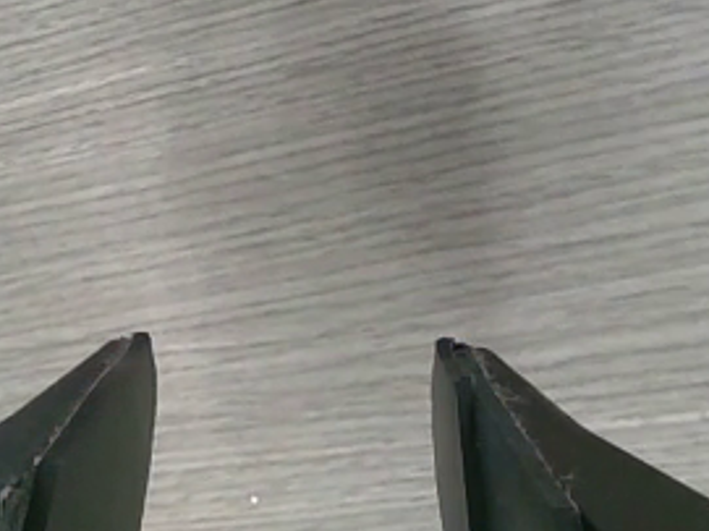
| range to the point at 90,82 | 193 millimeters |
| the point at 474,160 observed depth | 183 millimeters |
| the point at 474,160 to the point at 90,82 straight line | 74 millimeters |
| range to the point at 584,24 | 173 millimeters |
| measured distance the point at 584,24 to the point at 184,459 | 118 millimeters |
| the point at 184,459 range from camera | 215 millimeters |
